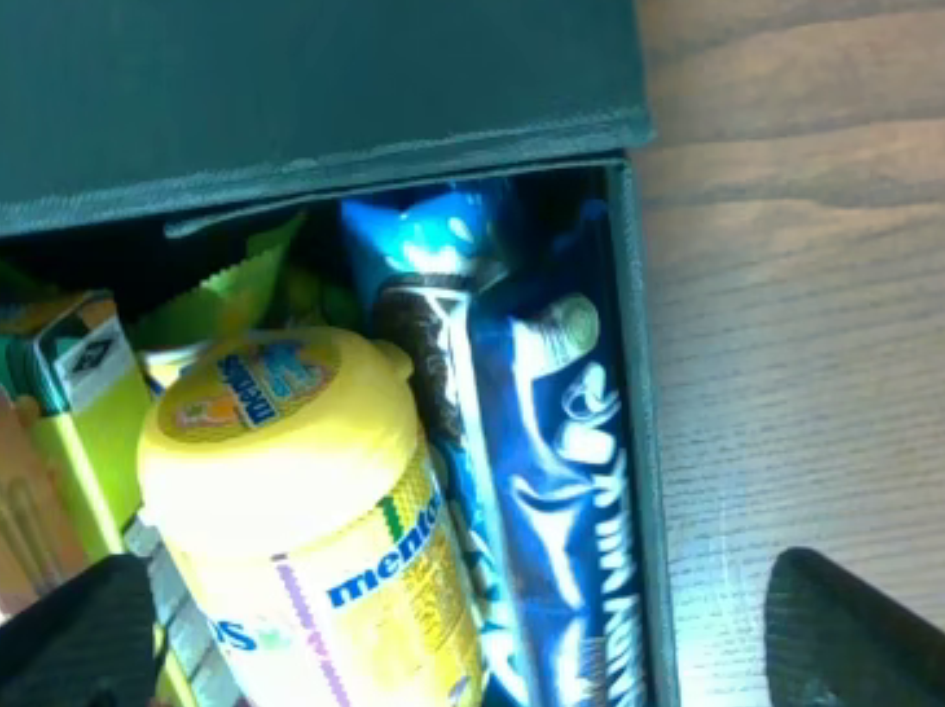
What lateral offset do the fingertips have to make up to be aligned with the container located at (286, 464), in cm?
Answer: left 2.9 centimetres
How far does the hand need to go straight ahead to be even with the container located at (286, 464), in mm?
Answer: about 54 millimetres
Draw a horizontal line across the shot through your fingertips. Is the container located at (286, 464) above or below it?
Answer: above
